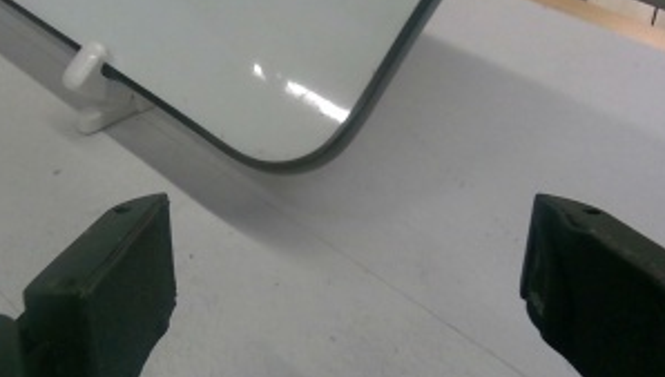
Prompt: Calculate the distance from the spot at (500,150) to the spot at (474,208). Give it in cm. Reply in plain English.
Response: approx 5 centimetres

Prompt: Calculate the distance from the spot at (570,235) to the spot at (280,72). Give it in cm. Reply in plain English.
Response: approx 12 centimetres

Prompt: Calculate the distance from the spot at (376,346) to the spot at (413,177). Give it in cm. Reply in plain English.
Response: approx 9 centimetres

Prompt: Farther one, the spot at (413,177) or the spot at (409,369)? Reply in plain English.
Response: The spot at (413,177) lies farther out.

